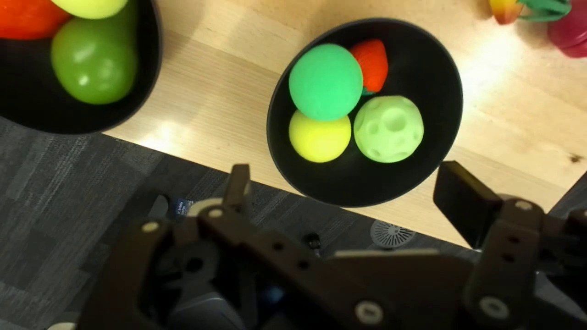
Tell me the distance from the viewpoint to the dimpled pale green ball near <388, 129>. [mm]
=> ~299 mm
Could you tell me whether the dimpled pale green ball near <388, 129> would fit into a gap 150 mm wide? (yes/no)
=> yes
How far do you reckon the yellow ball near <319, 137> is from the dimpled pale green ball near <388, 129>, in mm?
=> ~62 mm
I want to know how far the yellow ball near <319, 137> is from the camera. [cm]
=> ~30.3 cm
